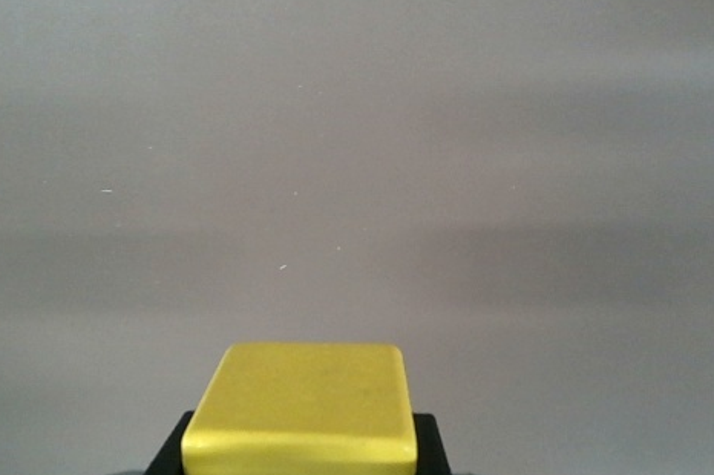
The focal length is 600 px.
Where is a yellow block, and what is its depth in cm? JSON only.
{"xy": [298, 446], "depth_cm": 12.3}
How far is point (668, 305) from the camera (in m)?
0.401
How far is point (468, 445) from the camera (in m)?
0.449
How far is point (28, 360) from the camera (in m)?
0.431
